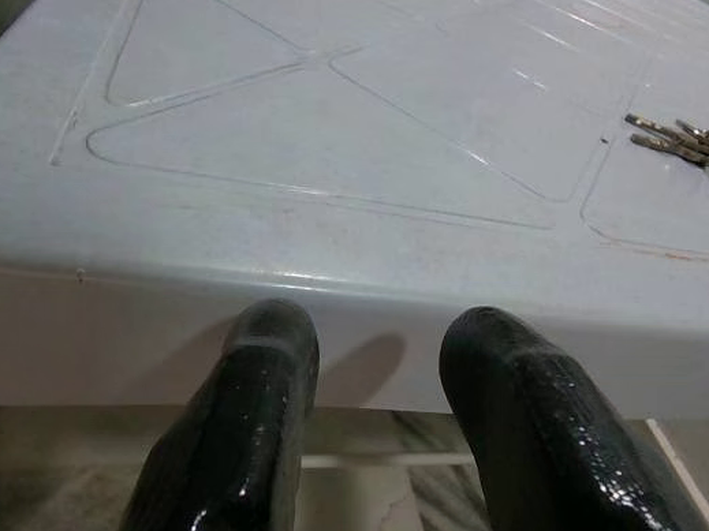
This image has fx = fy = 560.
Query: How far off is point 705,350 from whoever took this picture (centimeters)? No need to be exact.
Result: around 17 centimeters
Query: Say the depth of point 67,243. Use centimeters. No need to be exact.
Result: around 11 centimeters
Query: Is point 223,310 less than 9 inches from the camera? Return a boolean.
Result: true
